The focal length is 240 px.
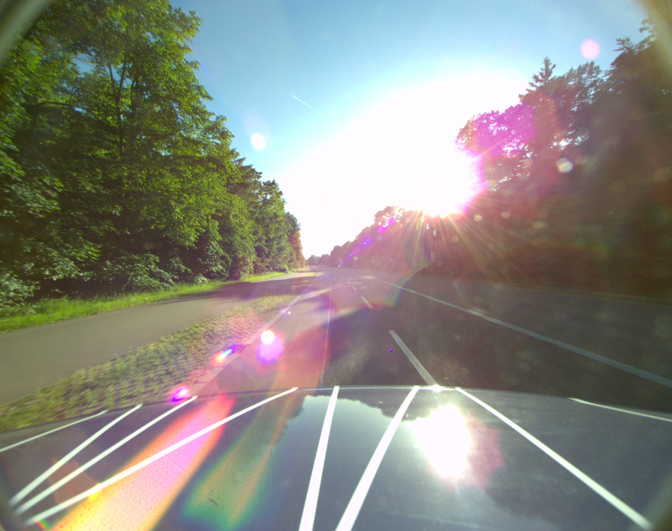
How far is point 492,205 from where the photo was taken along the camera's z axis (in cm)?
2328

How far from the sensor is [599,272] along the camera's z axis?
1463cm

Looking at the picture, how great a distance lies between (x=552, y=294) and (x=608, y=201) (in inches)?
272

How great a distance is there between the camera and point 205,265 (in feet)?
51.9

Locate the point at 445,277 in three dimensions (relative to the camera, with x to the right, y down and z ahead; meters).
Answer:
(11.78, 1.03, 25.81)

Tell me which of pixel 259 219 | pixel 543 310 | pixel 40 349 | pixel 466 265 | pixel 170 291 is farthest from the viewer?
pixel 259 219

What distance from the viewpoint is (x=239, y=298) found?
40.0 ft

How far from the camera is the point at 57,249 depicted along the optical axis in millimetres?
8016

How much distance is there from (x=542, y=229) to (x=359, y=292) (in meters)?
13.5

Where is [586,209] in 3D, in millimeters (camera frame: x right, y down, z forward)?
(15233, -3561, 14419)

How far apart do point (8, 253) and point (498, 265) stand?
29292 millimetres

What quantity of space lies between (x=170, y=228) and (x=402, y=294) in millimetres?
12743

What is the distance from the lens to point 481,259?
2420cm

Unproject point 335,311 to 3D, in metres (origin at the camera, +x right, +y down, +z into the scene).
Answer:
(-0.05, 1.54, 8.50)

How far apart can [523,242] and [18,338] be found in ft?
81.0

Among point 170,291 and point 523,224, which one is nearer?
point 170,291

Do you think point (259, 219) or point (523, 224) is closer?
point (523, 224)

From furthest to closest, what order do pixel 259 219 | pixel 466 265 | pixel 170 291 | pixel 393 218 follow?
pixel 393 218 → pixel 259 219 → pixel 466 265 → pixel 170 291

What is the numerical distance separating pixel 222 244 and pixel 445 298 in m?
16.2

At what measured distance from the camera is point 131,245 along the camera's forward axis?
38.7 ft

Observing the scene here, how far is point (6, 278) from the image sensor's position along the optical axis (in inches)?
243

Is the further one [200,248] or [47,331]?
[200,248]

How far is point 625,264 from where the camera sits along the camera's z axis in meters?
12.6
